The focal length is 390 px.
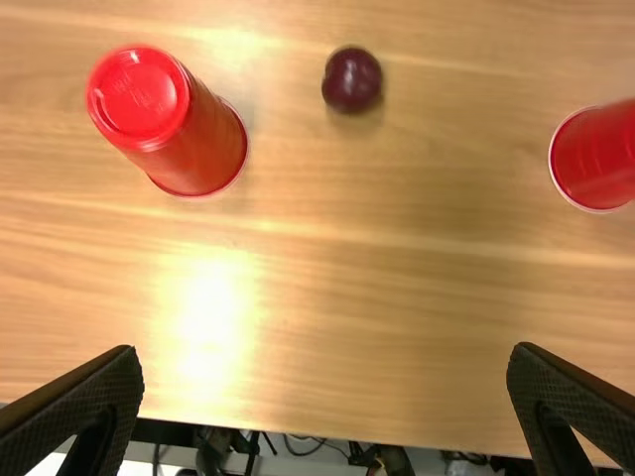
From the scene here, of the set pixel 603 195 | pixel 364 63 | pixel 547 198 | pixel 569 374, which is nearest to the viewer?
pixel 569 374

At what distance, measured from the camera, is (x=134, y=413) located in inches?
3.04

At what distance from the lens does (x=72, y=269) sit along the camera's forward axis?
332mm

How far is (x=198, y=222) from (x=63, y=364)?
0.17 m

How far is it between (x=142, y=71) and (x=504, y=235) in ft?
1.02

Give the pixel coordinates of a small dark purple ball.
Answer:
(352, 80)

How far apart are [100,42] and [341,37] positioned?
0.21m

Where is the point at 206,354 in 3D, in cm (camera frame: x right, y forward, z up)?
(-9.8, 33.4, -10.2)

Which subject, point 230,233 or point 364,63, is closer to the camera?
point 364,63

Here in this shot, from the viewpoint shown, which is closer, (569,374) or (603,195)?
(569,374)

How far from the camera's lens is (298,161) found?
341mm

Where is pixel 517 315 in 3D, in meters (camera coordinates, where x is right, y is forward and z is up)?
(0.175, 0.344, -0.071)

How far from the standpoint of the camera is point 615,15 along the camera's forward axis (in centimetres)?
35.5

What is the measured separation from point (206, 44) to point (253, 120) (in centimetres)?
8.0

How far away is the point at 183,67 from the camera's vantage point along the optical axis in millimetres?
231

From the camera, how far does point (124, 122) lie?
22.7 centimetres

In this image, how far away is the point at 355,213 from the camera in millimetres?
342

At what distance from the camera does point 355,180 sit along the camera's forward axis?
34.2 centimetres
